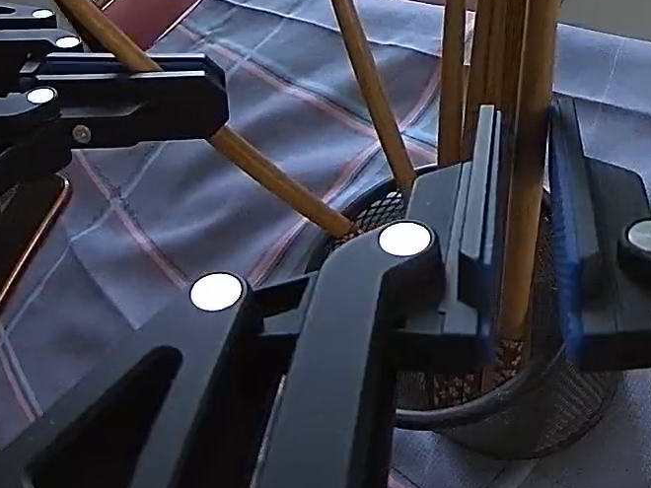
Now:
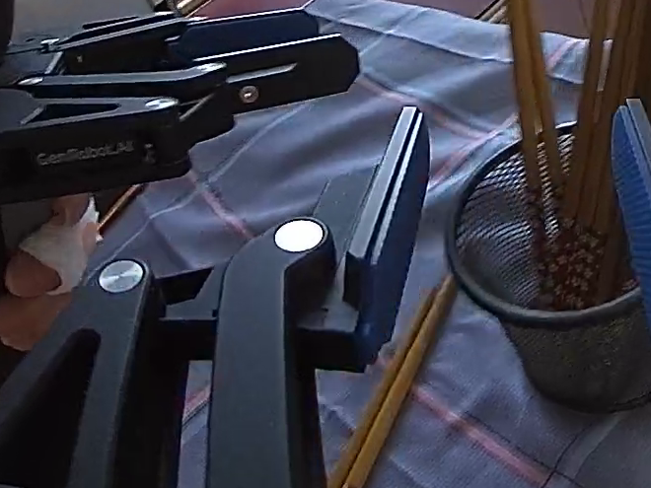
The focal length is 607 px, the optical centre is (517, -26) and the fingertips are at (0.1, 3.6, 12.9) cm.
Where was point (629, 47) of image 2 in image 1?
[494, 38]
